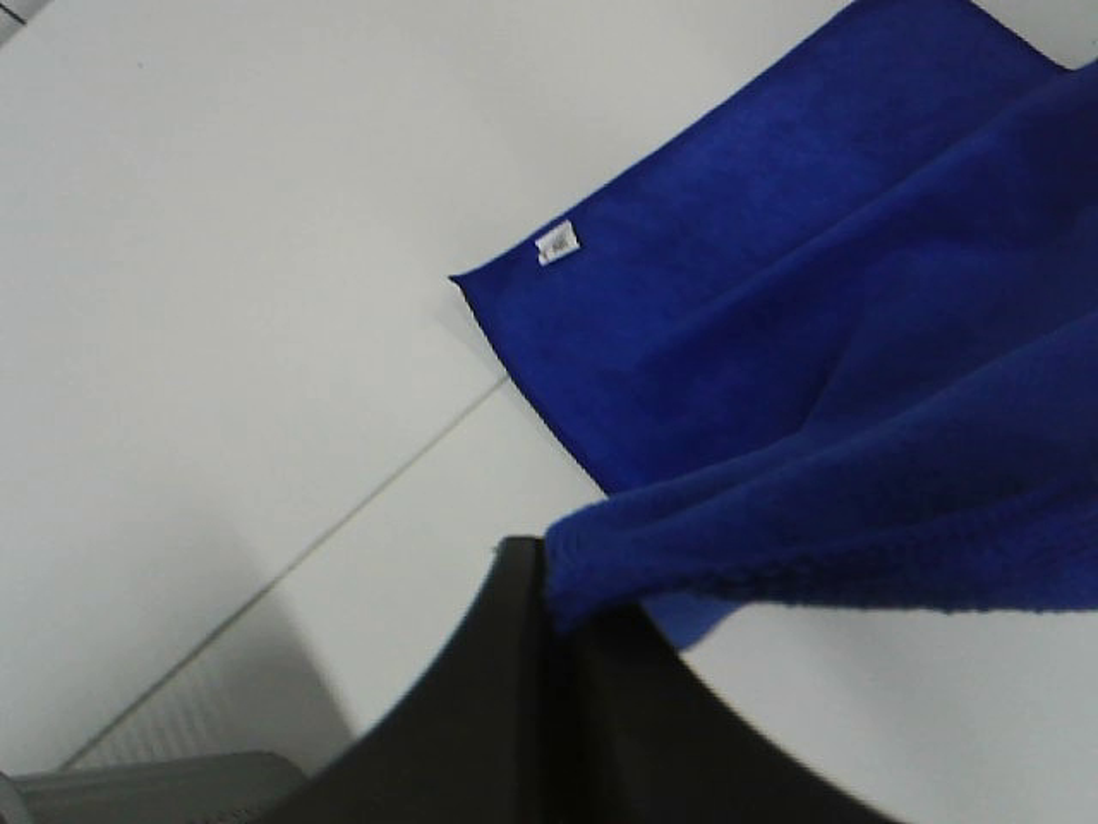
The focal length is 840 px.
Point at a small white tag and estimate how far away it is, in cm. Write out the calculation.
Location: (558, 246)
Opposite edges: (538, 253), (575, 233)
Size in pixels = √((575 - 538)² + (253 - 233)²) = 42 px
Physical size ≈ 2.7 cm
Depth = focal length · physical size / size in pixels = 840 · 2.7 / 42 = 54.0 cm
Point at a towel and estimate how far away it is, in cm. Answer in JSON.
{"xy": [824, 395], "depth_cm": 44.1}
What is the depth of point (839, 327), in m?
0.453
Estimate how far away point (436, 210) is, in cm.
57.2
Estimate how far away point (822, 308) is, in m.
0.458
